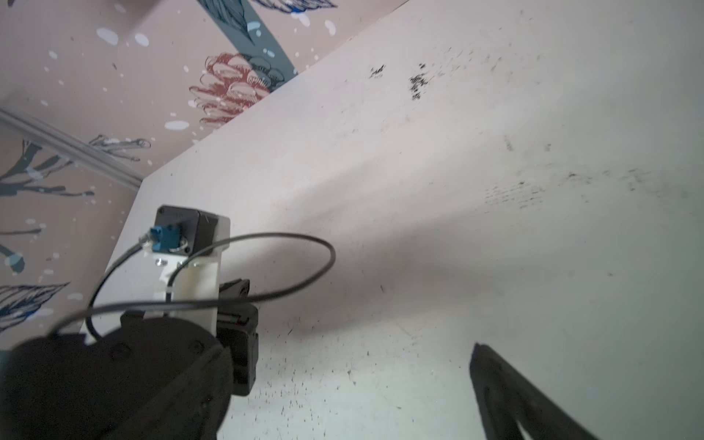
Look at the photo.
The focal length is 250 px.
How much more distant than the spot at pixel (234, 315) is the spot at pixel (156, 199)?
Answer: 43.8 cm.
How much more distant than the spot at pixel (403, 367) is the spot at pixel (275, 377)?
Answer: 5.6 cm.
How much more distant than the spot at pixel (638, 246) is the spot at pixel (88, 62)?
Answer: 35.8 cm.
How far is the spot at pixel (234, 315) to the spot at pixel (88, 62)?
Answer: 69.5 cm.
